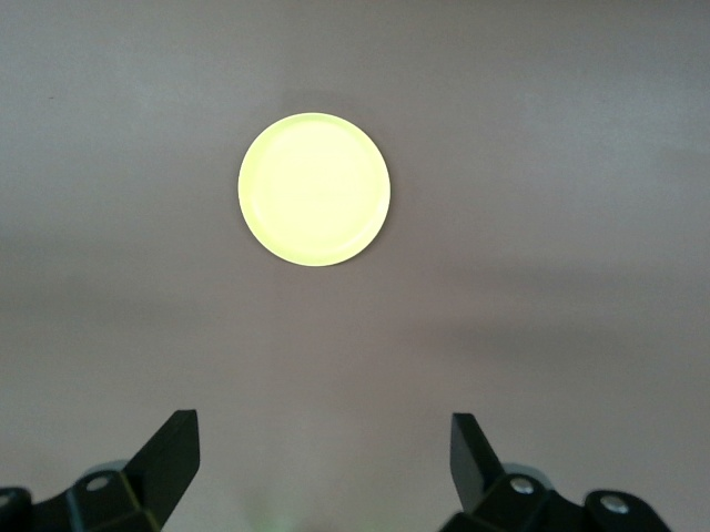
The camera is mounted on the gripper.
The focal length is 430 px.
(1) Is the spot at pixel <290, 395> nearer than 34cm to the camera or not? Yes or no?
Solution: No
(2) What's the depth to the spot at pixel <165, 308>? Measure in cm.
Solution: 57.7cm
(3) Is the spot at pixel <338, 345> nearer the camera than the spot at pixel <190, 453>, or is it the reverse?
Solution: The spot at pixel <190, 453>
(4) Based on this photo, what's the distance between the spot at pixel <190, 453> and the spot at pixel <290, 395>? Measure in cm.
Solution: 47.0cm
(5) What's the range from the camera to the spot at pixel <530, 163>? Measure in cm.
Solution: 52.7cm
